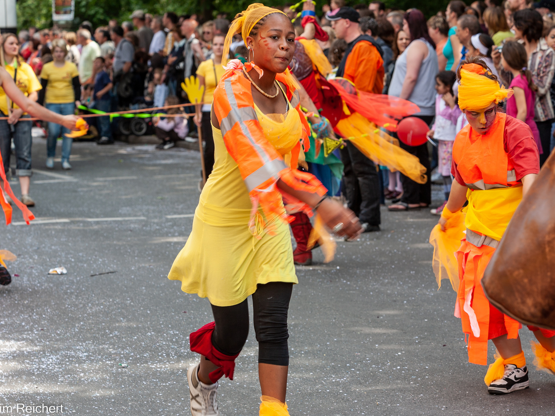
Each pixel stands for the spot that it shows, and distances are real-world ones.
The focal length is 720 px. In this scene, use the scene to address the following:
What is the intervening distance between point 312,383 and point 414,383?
0.55m

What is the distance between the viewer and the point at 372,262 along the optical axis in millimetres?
6551

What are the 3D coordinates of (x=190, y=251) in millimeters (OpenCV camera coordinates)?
(-388, 196, 3246)

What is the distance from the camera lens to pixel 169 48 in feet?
51.5

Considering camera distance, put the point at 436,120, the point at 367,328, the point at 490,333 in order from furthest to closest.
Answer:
the point at 436,120 > the point at 367,328 > the point at 490,333

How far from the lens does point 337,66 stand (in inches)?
348

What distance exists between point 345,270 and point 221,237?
10.9 feet

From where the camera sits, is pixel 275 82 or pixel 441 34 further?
pixel 441 34

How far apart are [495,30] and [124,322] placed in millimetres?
6707

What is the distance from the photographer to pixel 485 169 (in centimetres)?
371

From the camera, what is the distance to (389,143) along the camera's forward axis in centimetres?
631

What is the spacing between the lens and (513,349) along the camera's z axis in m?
3.81

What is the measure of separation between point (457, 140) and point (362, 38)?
12.9 ft

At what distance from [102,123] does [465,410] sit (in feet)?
45.9

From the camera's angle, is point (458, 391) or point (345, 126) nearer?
point (458, 391)

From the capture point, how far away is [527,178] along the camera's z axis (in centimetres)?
358

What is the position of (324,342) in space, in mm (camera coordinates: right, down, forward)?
(293, 842, 4549)

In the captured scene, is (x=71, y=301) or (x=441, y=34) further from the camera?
(x=441, y=34)

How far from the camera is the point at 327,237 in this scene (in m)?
2.76

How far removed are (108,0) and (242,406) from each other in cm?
2744

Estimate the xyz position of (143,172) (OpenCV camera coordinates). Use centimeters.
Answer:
(-225, -59, 1217)

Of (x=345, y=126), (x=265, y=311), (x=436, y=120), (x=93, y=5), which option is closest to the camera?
(x=265, y=311)

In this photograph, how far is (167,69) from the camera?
14.8 metres
